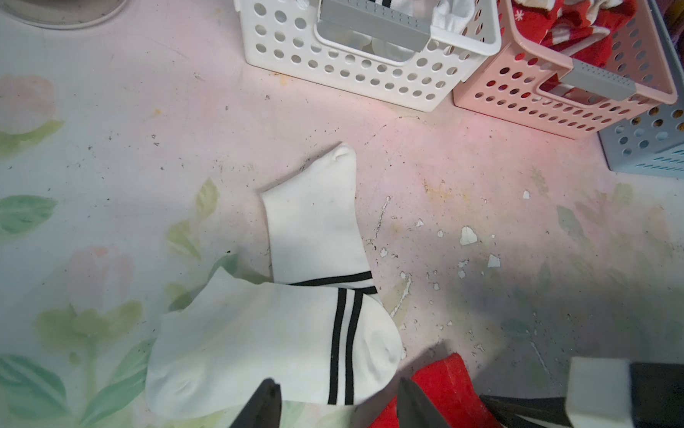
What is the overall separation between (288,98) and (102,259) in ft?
0.610

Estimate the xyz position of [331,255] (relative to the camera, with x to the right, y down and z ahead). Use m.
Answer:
(-0.009, 0.034, 0.211)

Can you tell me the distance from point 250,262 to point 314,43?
0.562 feet

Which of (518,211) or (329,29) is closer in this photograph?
(329,29)

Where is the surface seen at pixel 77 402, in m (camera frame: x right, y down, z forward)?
(-0.158, 0.105, 0.143)

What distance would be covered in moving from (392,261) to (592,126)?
30.2 centimetres

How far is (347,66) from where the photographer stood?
0.236 m

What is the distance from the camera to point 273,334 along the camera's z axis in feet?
0.588

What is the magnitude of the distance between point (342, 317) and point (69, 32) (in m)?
0.298

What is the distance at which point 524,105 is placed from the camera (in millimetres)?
291

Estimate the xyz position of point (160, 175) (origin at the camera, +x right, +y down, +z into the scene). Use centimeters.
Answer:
(-13.7, -2.6, 19.5)

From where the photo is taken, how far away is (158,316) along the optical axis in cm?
16.8

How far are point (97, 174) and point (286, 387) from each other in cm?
19.6

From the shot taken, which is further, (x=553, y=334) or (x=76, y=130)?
(x=553, y=334)

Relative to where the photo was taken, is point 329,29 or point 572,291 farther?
point 572,291

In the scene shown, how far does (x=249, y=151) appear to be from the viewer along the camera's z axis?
22.1 centimetres

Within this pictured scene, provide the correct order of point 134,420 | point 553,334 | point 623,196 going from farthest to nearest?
point 623,196, point 553,334, point 134,420

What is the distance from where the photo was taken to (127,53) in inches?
8.60

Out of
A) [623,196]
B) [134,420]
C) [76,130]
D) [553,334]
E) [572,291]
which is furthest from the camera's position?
[623,196]

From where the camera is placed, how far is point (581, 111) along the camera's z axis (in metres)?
0.295

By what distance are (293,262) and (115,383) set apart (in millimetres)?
129

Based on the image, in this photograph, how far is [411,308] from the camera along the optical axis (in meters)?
0.218

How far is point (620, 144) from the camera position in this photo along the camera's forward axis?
0.339 metres
